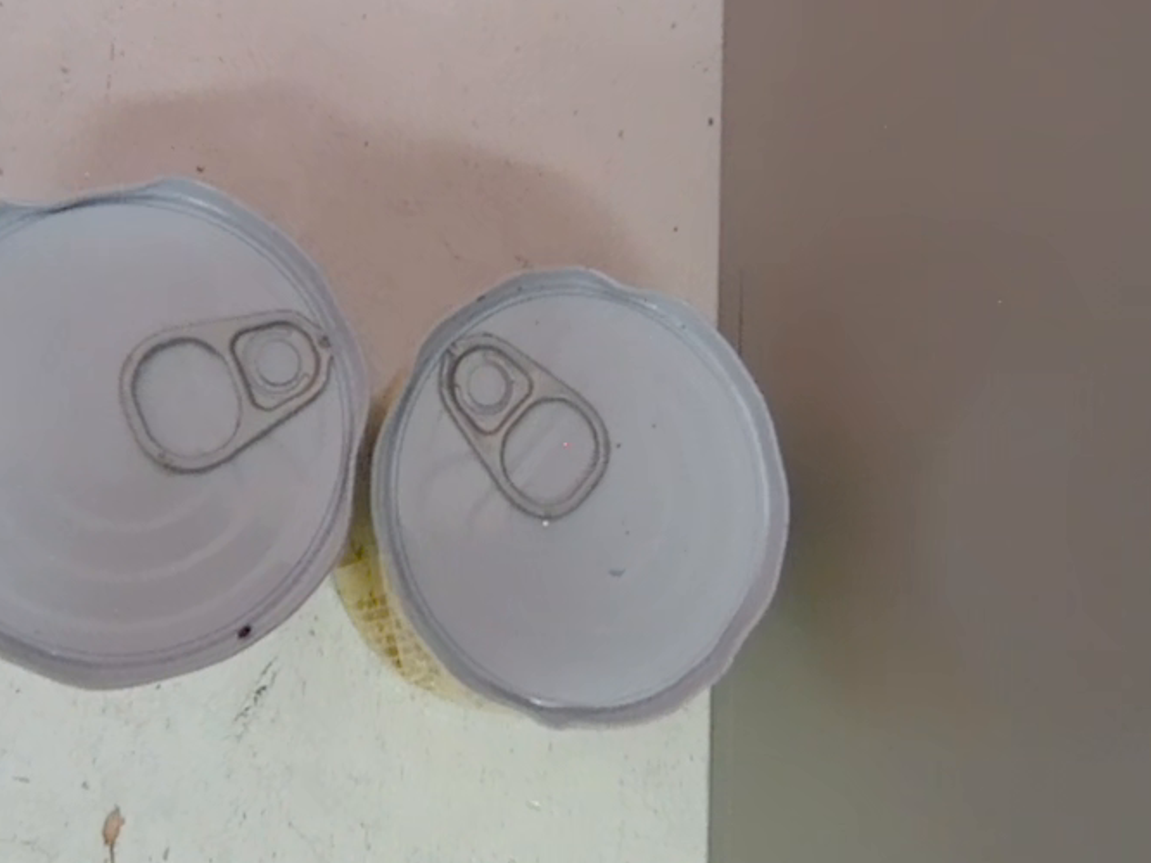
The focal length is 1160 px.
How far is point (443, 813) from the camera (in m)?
0.242
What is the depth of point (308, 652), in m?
0.240
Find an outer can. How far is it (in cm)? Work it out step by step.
Pixel: (116, 410)
Opposite edges: (83, 199), (153, 680)
Span in the image = sqrt((153 - 83)^2 + (680 - 199)^2) = 486 px
Actual span ≈ 7.1 cm
Depth = focal length * actual span / span in the image = 1160 * 7.1 / 486 = 16.9 cm
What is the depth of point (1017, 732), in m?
0.172
